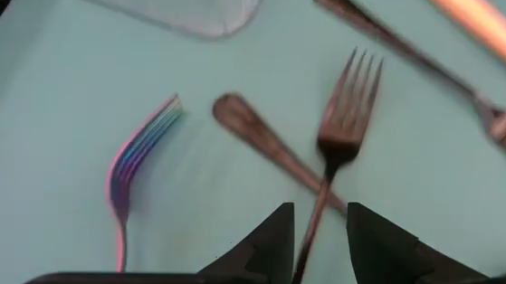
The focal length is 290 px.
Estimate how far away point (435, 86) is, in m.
0.185
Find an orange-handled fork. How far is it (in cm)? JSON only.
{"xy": [473, 12], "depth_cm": 19.3}
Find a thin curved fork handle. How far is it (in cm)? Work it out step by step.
Location: (236, 116)
Endpoints: (218, 97), (311, 190)
Apparent size = sqrt((311 - 218)^2 + (190 - 97)^2) = 132 px
Physical size: about 7.8 cm
Depth = focal length * physical size / apparent size = 290 * 7.8 / 132 = 17.1 cm
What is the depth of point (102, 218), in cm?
15.2
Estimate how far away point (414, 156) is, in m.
0.170
